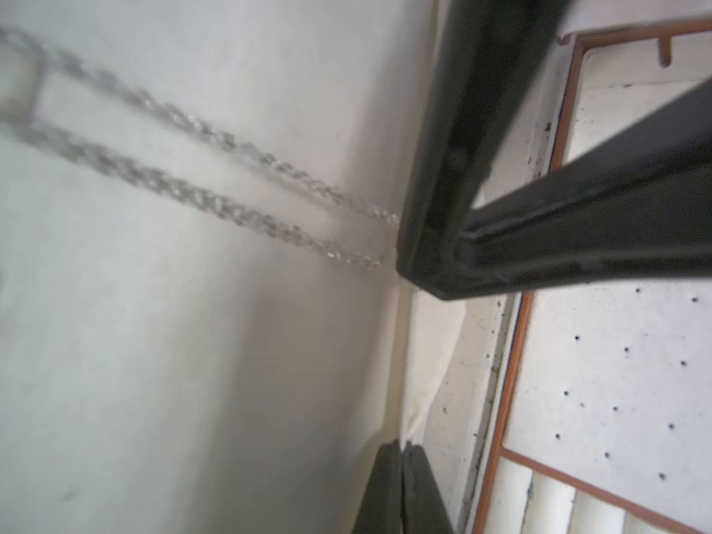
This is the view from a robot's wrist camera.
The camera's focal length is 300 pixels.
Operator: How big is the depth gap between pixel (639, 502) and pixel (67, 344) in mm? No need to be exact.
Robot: 26 mm
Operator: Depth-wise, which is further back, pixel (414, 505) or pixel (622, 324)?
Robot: Pixel (622, 324)
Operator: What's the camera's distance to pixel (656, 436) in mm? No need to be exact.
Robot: 79 mm
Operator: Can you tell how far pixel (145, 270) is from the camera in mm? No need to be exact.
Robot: 57 mm
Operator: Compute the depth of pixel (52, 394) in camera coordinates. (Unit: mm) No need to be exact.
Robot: 52 mm
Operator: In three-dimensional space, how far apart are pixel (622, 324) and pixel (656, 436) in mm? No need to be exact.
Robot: 32 mm
